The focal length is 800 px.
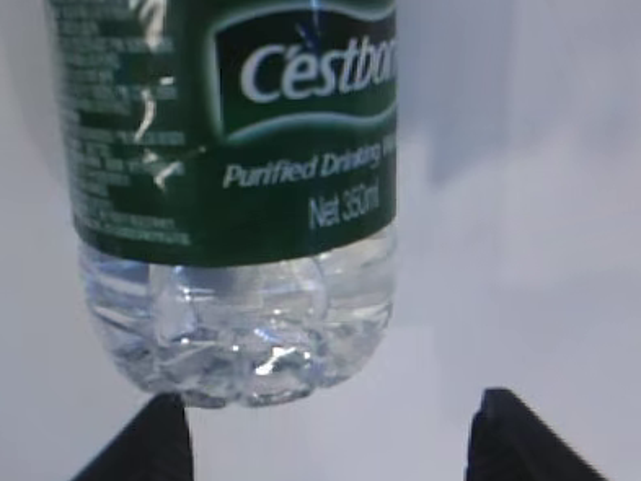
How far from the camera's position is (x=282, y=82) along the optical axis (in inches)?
4.76

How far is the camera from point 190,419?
0.207m

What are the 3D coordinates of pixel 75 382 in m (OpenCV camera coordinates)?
(-0.061, 0.035, 0.200)

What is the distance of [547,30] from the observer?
17.8 centimetres

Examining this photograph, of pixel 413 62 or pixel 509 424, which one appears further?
pixel 413 62

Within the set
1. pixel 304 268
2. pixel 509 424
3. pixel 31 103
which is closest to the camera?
pixel 509 424

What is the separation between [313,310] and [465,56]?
76mm

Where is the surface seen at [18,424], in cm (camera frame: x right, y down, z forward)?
(-7.6, 4.6, 20.3)

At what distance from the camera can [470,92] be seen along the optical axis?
0.595 feet

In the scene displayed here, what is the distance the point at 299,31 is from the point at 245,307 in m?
0.045

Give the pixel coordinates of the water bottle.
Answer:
(227,131)

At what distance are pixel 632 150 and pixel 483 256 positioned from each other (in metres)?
0.043

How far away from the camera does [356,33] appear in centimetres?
12.5

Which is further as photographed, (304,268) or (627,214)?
(627,214)

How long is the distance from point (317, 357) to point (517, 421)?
0.148ft

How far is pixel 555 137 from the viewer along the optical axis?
18.7cm

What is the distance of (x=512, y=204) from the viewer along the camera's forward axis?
0.628 ft

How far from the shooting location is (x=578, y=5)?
0.177 meters
